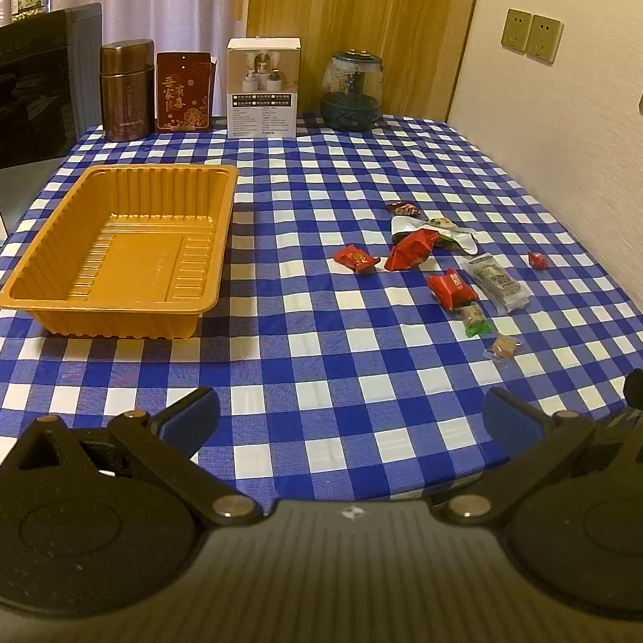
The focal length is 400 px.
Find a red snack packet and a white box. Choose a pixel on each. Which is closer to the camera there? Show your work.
Red snack packet: at (415, 246), depth ≈ 45.2 cm
White box: at (262, 65), depth ≈ 63.3 cm
Depths: 45.2 < 63.3
Closer: red snack packet
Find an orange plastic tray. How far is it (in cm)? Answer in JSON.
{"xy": [126, 256], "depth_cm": 42.5}
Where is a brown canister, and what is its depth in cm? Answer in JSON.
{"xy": [126, 63], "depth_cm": 57.7}
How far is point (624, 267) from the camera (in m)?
0.509
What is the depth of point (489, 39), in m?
0.740
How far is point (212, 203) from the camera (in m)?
0.501
